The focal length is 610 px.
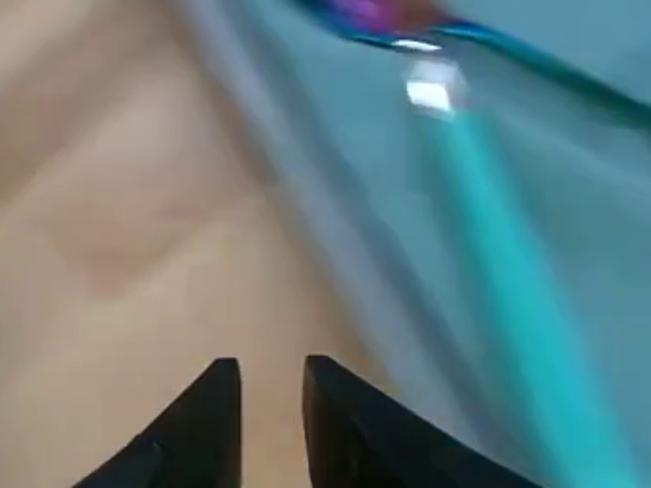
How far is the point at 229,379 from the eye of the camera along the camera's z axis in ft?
0.302

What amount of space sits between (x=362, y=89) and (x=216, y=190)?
0.050 meters

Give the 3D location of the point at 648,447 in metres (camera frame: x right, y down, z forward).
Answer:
(0.086, 0.055, 0.179)

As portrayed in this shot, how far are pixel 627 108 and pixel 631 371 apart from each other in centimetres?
7.3

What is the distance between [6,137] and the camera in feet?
0.565

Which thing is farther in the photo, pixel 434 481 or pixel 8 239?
pixel 8 239

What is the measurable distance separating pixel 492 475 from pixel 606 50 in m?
0.157

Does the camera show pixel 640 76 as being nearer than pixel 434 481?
No

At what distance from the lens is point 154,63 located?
18.0 cm

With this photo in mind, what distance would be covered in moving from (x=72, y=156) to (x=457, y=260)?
4.51 inches

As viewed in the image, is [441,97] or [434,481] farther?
[441,97]

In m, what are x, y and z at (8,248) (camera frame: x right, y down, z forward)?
(-0.094, 0.001, 0.170)

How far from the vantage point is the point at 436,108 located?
18.0cm

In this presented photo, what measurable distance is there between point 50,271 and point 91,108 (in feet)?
0.165

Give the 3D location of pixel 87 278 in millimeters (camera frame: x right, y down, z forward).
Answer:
(-70, 10, 172)

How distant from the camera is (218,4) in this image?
6.96 inches

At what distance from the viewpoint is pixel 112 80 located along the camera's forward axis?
17.9 cm

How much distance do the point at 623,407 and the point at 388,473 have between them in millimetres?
135

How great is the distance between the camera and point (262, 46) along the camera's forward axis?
0.576 feet

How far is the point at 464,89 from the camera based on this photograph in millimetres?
182

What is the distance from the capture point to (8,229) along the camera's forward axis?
0.558ft
